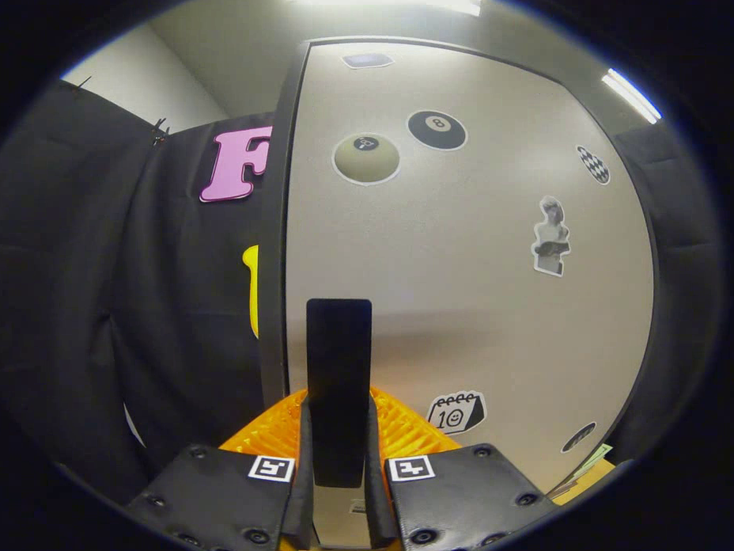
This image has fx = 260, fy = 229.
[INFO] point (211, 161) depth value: 660 mm
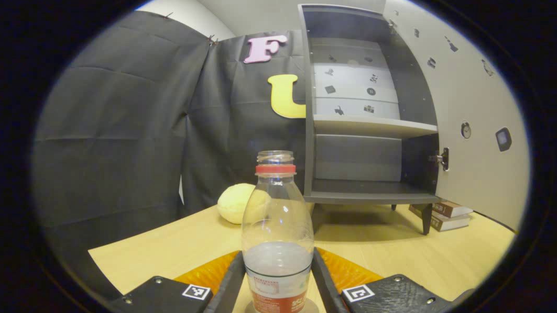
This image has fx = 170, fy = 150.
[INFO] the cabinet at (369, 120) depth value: 353 mm
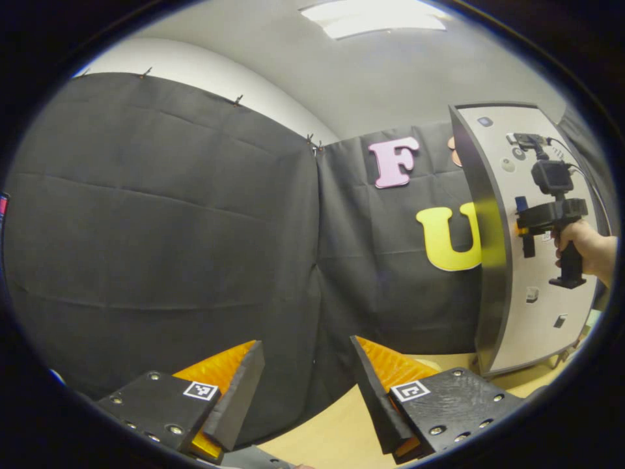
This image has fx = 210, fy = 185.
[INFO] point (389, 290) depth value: 905 mm
